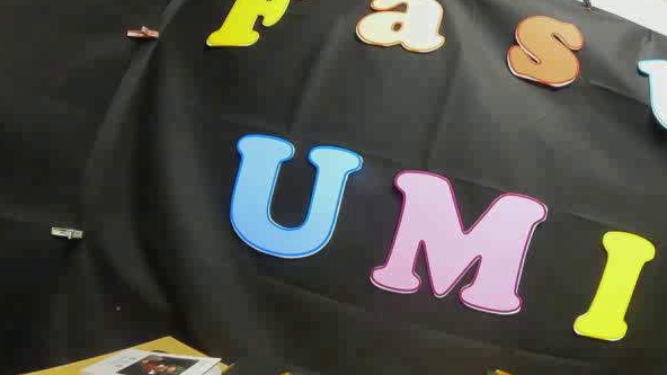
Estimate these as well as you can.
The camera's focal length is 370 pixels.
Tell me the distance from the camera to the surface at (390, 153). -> Looks like 889 millimetres.
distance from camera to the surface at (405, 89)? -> I'd say 912 millimetres.
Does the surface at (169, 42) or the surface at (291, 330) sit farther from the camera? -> The surface at (169, 42), it's more distant.
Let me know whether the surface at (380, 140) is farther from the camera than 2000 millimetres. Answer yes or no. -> no
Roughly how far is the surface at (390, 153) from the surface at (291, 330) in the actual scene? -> Approximately 564 millimetres.
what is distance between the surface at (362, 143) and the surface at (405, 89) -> The distance is about 198 millimetres.
